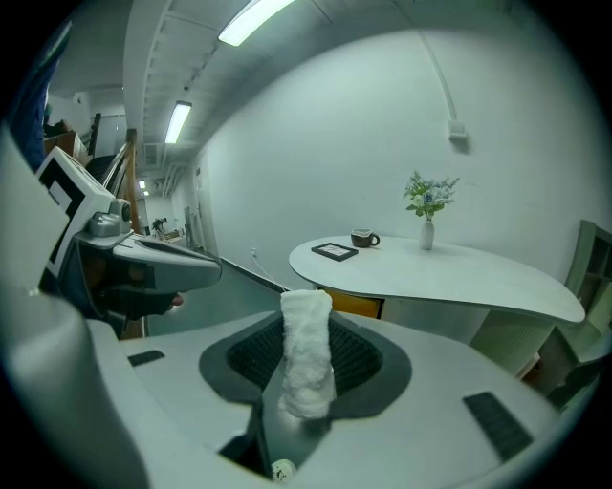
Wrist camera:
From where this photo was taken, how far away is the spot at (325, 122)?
~31.6 in.
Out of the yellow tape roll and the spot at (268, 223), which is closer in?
Yellow tape roll not visible.
